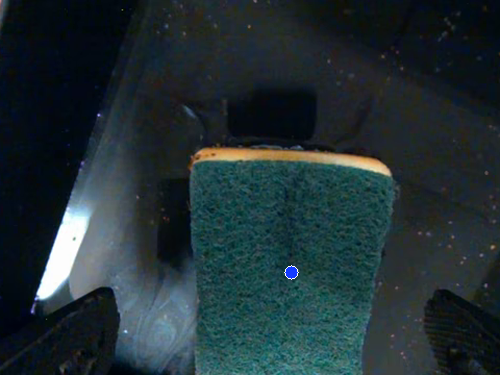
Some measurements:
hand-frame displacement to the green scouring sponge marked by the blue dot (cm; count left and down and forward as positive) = [-0.7, -0.6, 0.8]
